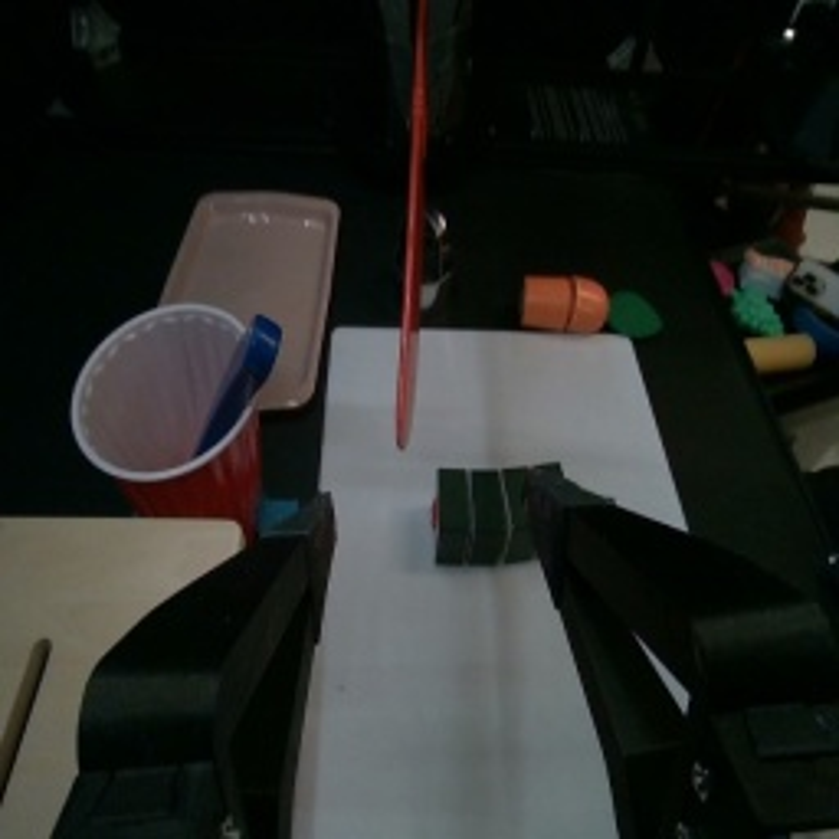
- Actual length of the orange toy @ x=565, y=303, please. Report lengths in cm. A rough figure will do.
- 8cm or so.
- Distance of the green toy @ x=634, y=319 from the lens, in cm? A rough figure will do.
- Around 48cm.
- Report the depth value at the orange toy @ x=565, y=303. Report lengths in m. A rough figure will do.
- It's roughly 0.46m from the lens.
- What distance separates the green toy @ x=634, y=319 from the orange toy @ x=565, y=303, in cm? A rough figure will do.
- Just about 8cm.
